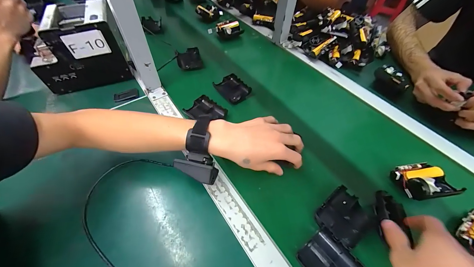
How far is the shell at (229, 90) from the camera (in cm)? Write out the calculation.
Endpoints: (223, 78), (245, 99)
Actual size ≈ 7.7 cm
Size in the image = √((245 - 223)² + (99 - 78)²) = 30 px
Focal length ≈ 200 px
Depth = focal length × actual size / size in the image = 200 × 7.7 / 30 = 51.3 cm
